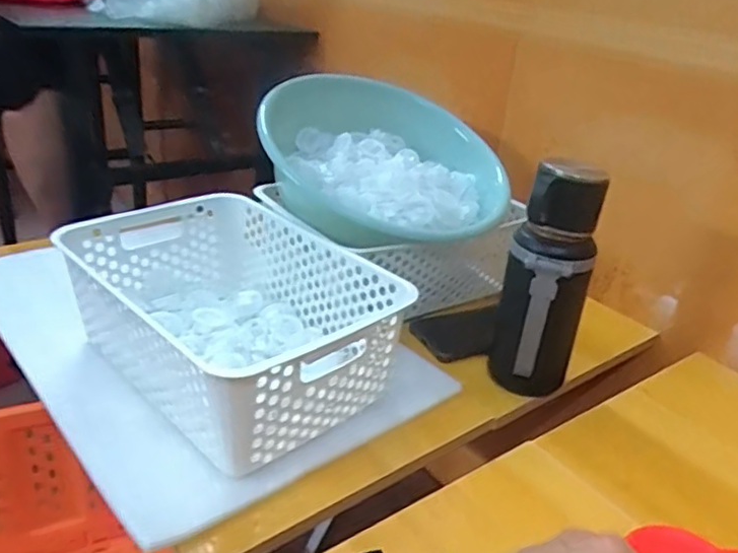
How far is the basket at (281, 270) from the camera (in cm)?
61.9
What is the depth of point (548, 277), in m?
0.593
